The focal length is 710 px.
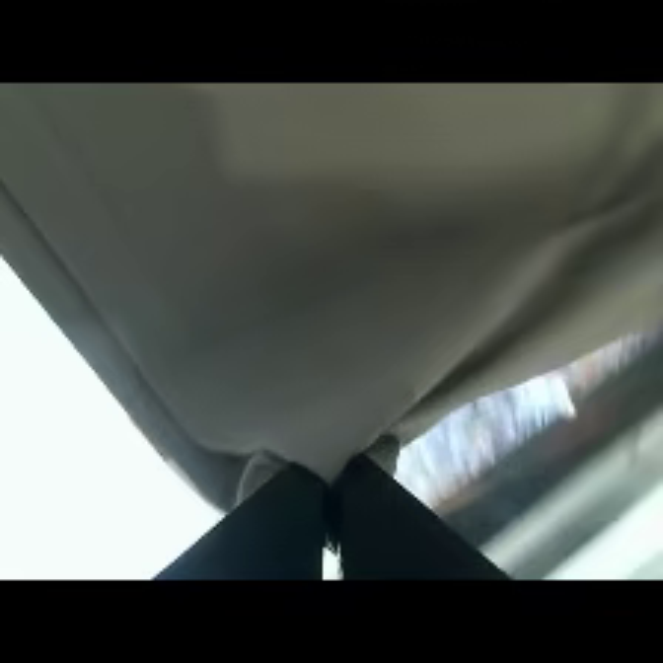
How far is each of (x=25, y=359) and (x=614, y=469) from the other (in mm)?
257

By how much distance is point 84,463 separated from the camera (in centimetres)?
24.6

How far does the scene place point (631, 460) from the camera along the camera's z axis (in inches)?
12.96

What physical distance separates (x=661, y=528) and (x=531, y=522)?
0.073 meters

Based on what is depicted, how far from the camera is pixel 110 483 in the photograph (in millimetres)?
251

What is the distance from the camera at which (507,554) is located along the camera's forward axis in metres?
0.316

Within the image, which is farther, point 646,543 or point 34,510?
point 646,543

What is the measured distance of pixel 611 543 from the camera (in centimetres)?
33.4

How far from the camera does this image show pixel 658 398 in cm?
32.6

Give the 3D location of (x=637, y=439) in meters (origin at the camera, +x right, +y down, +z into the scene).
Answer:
(0.152, 0.045, 0.328)

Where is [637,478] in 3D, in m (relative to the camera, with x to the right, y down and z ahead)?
(0.154, 0.063, 0.332)

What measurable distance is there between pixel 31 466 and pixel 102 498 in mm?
27

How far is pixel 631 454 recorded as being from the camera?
0.329 metres

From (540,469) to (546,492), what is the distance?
13 millimetres

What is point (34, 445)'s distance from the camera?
0.786 feet

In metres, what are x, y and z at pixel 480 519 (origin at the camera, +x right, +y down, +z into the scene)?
(0.074, 0.077, 0.308)

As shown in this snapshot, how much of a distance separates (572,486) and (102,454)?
8.14 inches

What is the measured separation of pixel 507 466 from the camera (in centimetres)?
30.6

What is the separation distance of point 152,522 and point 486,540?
0.146 m
